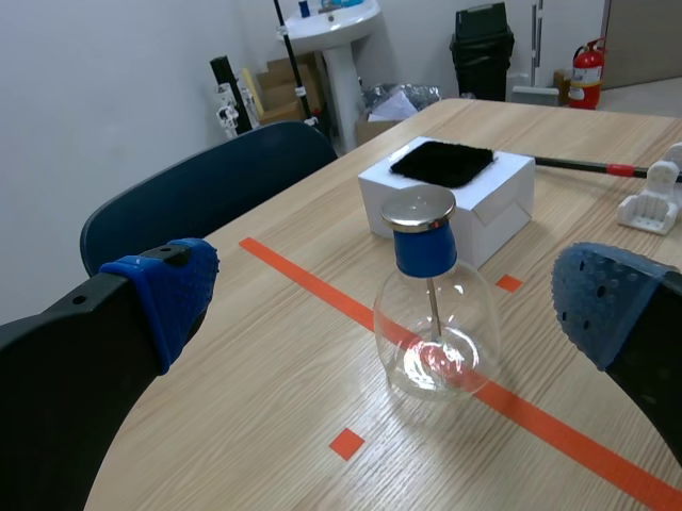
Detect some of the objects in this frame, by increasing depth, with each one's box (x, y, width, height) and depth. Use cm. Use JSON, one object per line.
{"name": "clear glass bottle", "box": [374, 185, 126, 214], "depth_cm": 28.1}
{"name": "white box", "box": [359, 137, 176, 131], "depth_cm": 40.8}
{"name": "white plastic clamp", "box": [617, 161, 63, 74], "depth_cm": 42.1}
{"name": "black rod", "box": [530, 155, 118, 24], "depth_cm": 47.4}
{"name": "dark blue chair", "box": [80, 122, 257, 154], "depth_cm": 65.1}
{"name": "black rod", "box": [210, 55, 43, 79], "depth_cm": 175.7}
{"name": "red fire extinguisher", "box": [569, 37, 36, 73], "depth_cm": 207.2}
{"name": "black trash bin", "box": [451, 3, 64, 98], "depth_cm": 213.0}
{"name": "white pedestal sink", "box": [286, 0, 94, 151], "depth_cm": 214.6}
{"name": "cardboard box", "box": [553, 70, 18, 35], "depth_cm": 224.1}
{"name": "cardboard box", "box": [356, 114, 45, 32], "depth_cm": 229.6}
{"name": "cardboard box", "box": [259, 100, 46, 26], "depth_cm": 229.8}
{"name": "cardboard box", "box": [267, 52, 53, 20], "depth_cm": 241.7}

